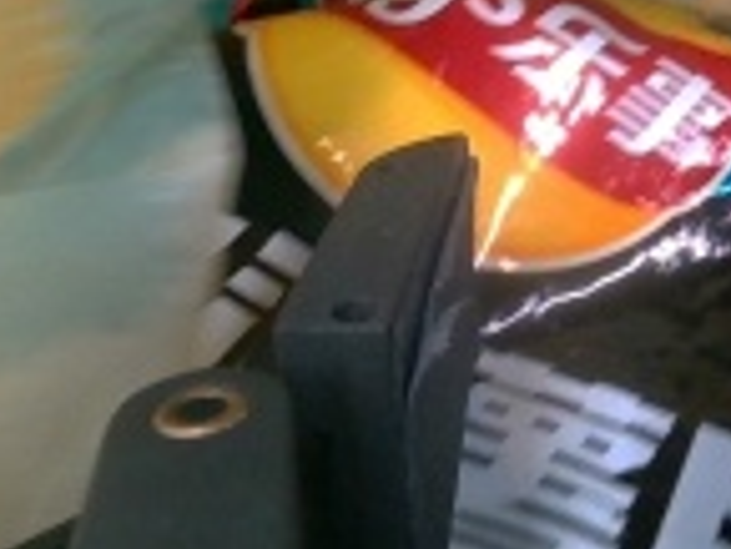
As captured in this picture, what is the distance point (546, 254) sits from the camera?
10.7cm

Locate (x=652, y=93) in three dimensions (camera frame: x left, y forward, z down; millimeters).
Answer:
(-32, 119, -20)

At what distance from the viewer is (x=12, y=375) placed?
3.81 inches

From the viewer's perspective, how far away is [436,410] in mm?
79

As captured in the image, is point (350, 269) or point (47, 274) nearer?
point (350, 269)

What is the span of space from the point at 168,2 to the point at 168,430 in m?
0.056

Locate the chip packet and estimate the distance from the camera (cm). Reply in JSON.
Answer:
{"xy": [612, 385], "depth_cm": 10.2}

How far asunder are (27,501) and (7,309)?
1.8cm

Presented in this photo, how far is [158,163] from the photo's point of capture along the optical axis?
0.102 m

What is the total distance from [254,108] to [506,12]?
34mm

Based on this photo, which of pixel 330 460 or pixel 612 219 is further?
pixel 612 219

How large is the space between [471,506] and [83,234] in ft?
0.137

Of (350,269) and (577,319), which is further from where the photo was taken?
(577,319)

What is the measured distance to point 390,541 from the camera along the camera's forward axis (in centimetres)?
7.4

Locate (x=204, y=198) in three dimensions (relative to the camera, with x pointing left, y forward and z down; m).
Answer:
(0.014, 0.102, -0.007)

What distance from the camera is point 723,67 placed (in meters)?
0.119

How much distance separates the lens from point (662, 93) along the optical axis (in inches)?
4.68

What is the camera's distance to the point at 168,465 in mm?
65
